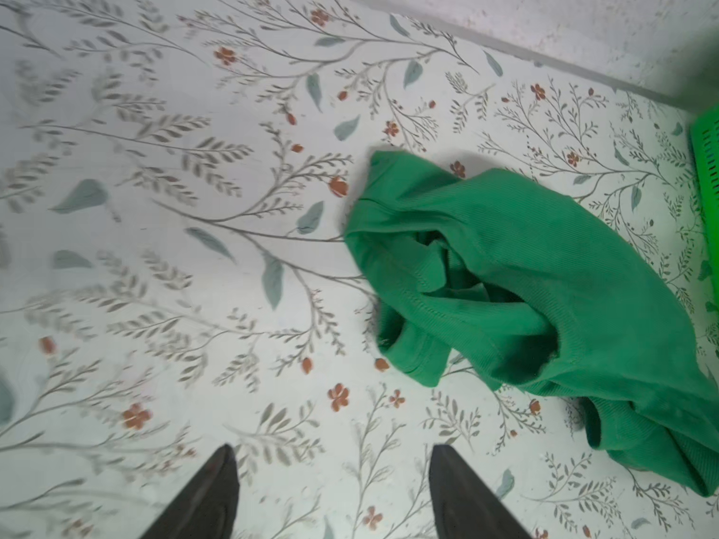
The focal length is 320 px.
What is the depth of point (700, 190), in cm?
38.5
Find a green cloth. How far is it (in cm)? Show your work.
Location: (502, 275)
Endpoints: (346, 229), (702, 373)
Span in the image = sqrt((702 - 346)^2 + (373 - 229)^2) = 384 px
True span ≈ 31.1 cm
Depth = focal length * true span / span in the image = 320 * 31.1 / 384 = 25.9 cm
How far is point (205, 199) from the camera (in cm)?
22.4
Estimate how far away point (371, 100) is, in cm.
27.6
